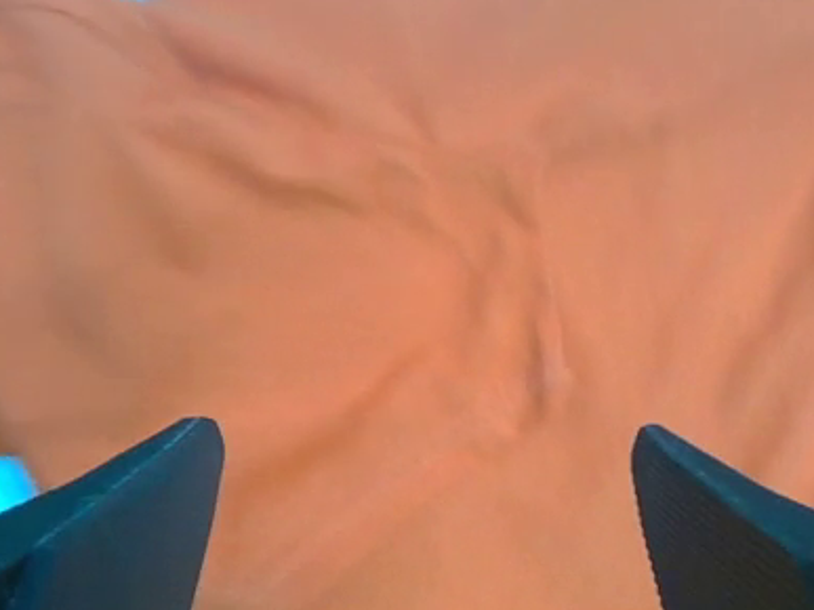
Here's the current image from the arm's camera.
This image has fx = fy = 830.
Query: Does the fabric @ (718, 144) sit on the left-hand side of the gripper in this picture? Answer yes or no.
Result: No
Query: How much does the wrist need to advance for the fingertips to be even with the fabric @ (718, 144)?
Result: 0.16m
